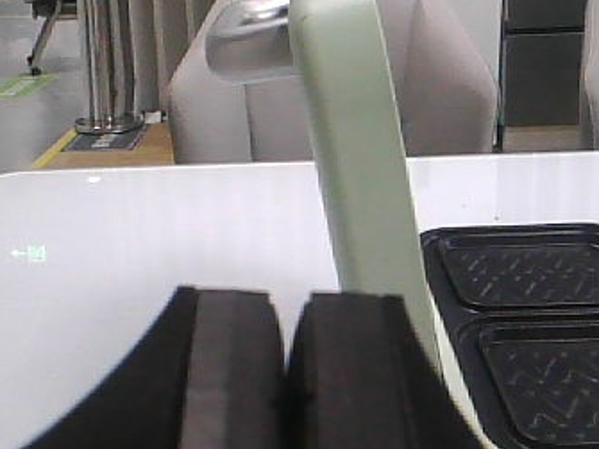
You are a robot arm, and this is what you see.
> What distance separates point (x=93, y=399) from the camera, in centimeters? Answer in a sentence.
From the lens, point (x=93, y=399) is about 9.1 cm away.
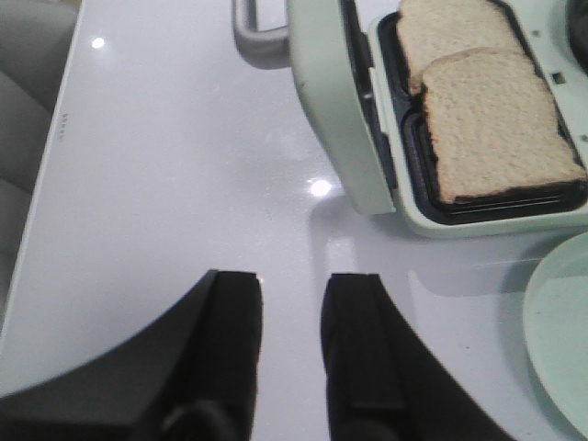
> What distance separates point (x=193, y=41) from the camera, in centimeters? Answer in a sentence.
From the lens, point (x=193, y=41) is about 61.0 cm away.
